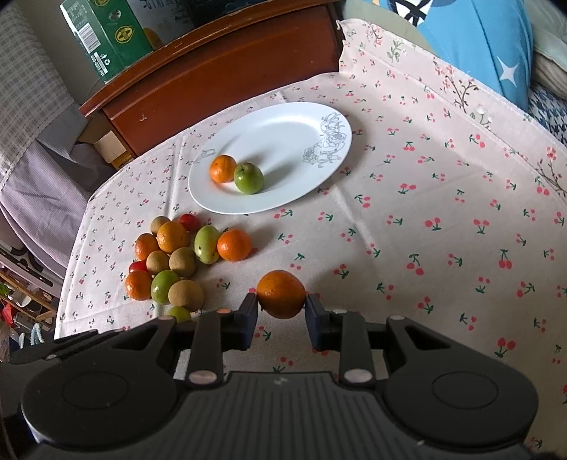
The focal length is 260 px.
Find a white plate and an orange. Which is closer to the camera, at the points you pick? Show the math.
White plate: at (298, 142), depth ≈ 29.9 cm
Orange: at (280, 293), depth ≈ 13.4 cm
Comparison: 13.4 < 29.9
Closer: orange
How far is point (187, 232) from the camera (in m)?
0.262
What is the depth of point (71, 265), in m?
0.335
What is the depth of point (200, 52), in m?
0.329
